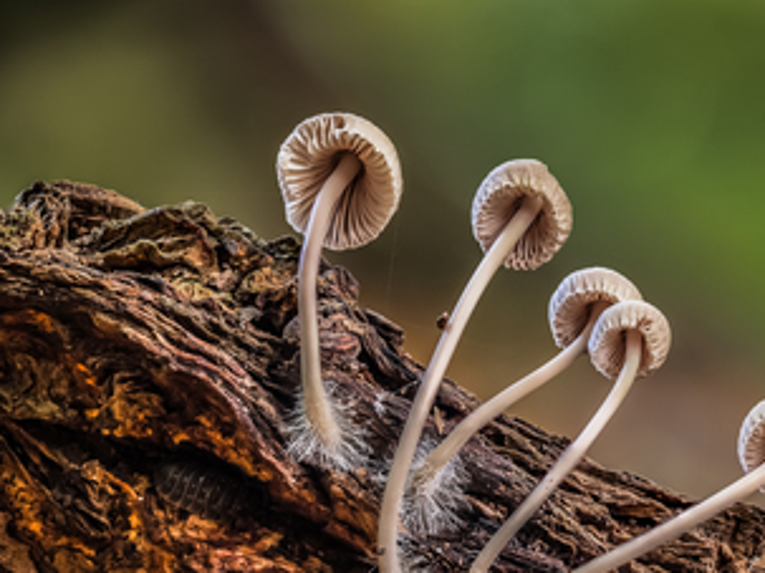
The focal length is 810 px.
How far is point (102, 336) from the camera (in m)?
0.082
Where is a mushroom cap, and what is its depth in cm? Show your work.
Position in the image: (319, 165)
Opposite edges: (304, 122), (377, 233)
Apparent size = √((377 − 304)² + (233 − 122)²) = 133 px
Real size ≈ 1.5 cm
Distance = focal length × real size / apparent size = 810 × 1.5 / 133 = 9.1 cm
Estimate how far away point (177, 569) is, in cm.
8.5
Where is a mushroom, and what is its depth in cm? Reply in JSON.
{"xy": [511, 243], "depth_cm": 9.7}
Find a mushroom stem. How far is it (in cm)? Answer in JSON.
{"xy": [420, 415], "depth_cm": 8.9}
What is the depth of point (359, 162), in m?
0.090
